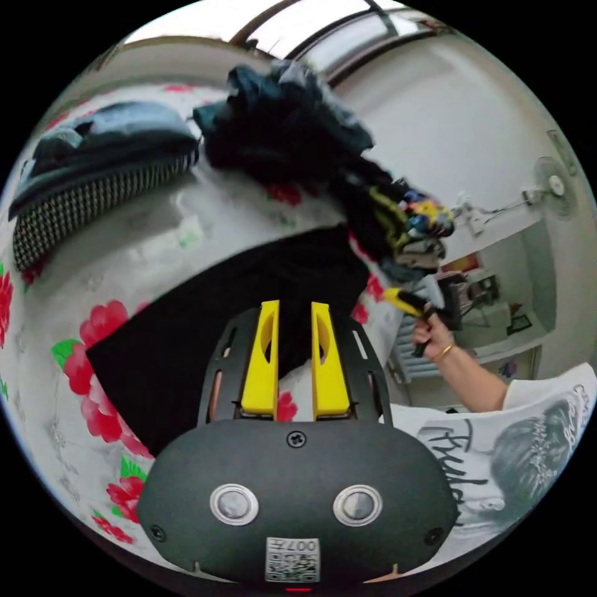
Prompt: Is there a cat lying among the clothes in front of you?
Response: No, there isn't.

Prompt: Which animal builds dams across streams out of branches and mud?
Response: The beaver.

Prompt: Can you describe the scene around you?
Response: I'm above a white surface with a red floral pattern, where a black garment is spread out near stacked and heaped clothes. To the right, a person's hand with a gold-coloured bracelet holds another yellow and black tool, and there is a fan by a pale wall. Bright windows are visible at the top.

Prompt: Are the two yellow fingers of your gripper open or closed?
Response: They are open, with a gap between them.

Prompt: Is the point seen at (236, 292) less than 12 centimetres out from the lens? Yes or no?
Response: No.

